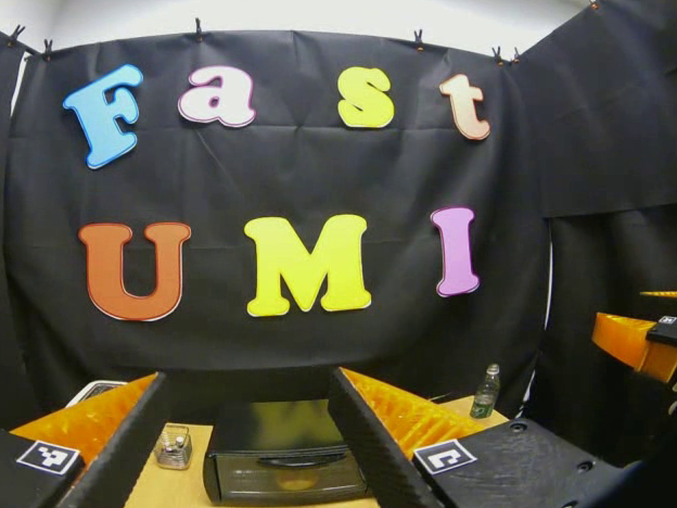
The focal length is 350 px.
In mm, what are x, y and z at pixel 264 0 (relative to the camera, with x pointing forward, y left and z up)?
(939, 207, 1064)

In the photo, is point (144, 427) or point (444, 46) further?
point (444, 46)

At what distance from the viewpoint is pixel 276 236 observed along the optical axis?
848 mm

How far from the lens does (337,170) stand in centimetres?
91.1

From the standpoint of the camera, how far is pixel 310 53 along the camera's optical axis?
0.893 meters

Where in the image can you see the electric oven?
[284,460]

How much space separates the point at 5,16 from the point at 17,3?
131mm

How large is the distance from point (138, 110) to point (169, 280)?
539 millimetres

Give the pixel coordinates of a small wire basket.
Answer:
(174,447)

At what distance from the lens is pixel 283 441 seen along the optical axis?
0.470m

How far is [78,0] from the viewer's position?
2.603ft

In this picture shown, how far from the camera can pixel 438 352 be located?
0.961 metres

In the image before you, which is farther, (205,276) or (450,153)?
(450,153)

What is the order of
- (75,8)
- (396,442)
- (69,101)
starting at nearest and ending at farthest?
1. (396,442)
2. (69,101)
3. (75,8)

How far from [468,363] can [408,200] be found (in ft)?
1.957

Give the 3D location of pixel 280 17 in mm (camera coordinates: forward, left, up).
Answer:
(937, 147, 934)

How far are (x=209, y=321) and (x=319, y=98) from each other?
0.754 metres

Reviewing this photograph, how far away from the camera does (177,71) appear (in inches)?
30.65

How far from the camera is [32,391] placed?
0.593 metres

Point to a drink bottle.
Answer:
[486,390]
